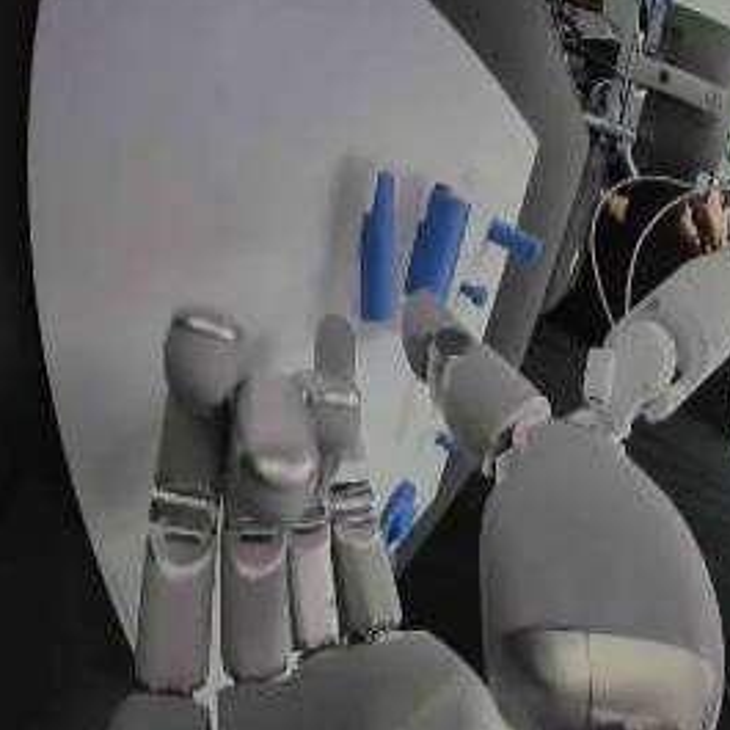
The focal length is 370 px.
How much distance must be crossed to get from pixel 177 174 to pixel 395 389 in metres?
0.183

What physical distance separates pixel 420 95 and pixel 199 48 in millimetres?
108

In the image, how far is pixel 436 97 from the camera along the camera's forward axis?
16.9 cm

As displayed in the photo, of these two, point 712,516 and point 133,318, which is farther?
point 712,516

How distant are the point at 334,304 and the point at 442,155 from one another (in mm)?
93

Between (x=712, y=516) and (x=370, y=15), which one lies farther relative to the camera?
(x=712, y=516)

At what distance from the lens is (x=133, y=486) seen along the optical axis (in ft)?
0.359

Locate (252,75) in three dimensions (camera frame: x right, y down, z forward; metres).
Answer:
(-0.034, -0.069, 0.097)

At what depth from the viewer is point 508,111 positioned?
0.794 ft

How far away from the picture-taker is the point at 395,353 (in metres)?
0.231

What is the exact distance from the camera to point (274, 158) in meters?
0.115

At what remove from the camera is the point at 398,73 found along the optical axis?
0.143 m

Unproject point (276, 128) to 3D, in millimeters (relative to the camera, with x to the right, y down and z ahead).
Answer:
(-29, -62, 111)

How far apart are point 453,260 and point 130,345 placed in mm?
141

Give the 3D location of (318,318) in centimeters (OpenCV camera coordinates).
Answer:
(-2.0, -1.6, 16.1)

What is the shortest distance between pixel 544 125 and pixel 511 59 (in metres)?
0.133

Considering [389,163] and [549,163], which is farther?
[549,163]

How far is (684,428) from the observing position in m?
1.915

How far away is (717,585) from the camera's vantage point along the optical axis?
96.2 cm

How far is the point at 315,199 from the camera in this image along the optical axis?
0.136 meters

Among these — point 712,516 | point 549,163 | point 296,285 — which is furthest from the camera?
point 712,516

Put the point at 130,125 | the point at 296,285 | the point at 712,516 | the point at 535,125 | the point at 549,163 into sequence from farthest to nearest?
the point at 712,516 → the point at 549,163 → the point at 535,125 → the point at 296,285 → the point at 130,125

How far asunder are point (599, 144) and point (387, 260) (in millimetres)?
1485
